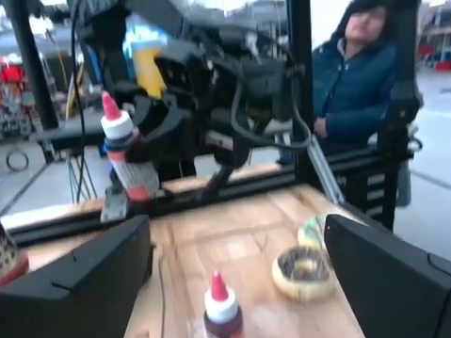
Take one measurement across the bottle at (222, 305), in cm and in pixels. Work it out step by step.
True span ≈ 2.8 cm
Edge pixels: (205, 305), (238, 305)
Apparent span = 238 - 205 = 33 px
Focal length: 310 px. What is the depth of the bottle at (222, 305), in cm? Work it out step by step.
Depth = focal length * true span / apparent span = 310 * 2.8 / 33 = 26.3 cm
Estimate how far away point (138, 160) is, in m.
0.31
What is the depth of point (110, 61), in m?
0.52
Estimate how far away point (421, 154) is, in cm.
273.2
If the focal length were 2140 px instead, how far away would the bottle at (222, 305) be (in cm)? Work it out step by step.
Depth = focal length * true span / apparent span = 2140 * 2.8 / 33 = 181.6 cm
